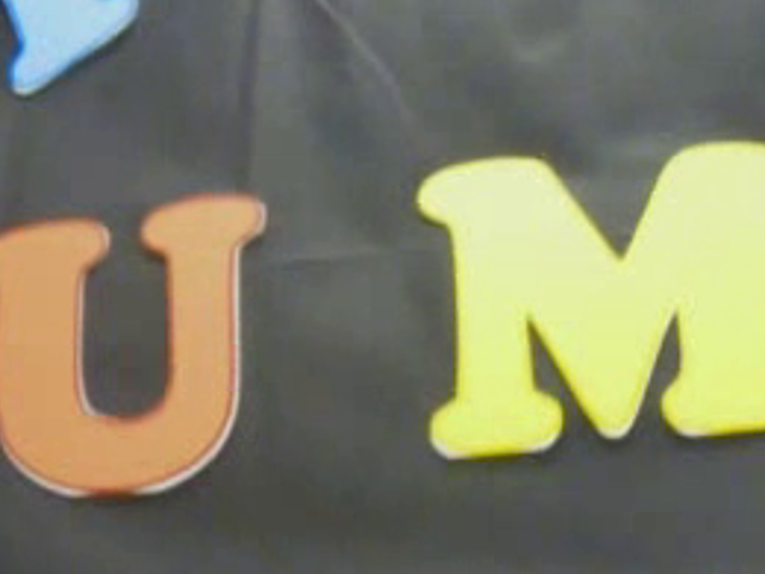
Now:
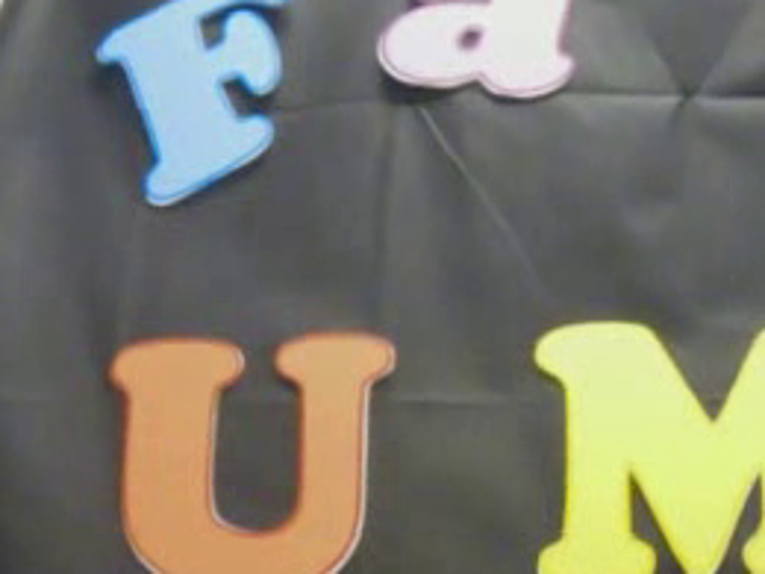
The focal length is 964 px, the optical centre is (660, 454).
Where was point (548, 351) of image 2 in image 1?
[432, 194]
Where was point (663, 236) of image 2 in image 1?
[556, 67]
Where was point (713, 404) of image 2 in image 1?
[619, 240]
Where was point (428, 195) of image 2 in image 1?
[299, 49]
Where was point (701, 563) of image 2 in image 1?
[615, 418]
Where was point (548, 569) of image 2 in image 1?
[443, 434]
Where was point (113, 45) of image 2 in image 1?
out of view
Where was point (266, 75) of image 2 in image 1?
out of view
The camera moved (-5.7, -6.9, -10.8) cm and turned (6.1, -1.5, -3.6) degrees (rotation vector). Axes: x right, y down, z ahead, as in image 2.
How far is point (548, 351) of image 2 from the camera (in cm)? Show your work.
In image 1: (432, 194)
Lens distortion: too large to triangulate
Estimated depth ≈ 98.0 cm
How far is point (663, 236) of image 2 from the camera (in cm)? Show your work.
In image 1: (556, 67)
Lens distortion: too large to triangulate
Estimated depth ≈ 100.8 cm
